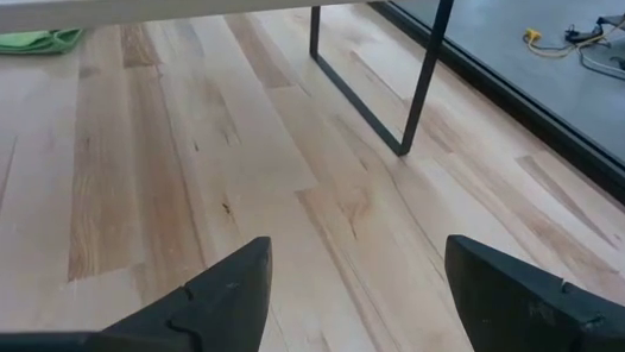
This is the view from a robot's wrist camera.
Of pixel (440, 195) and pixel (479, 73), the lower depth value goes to pixel (440, 195).
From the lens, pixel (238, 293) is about 3.0 in away.
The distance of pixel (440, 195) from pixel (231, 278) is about 9.9 in.
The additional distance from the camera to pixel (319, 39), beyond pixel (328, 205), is 6.5 in.
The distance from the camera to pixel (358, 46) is 19.3 in.
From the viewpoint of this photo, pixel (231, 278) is 3.1 in away.
